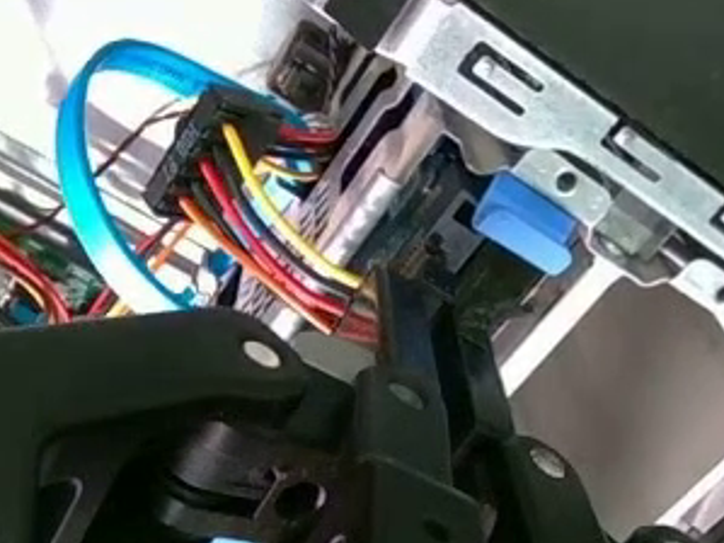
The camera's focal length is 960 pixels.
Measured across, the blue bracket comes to 1 centimetre.
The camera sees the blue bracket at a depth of 15 centimetres.
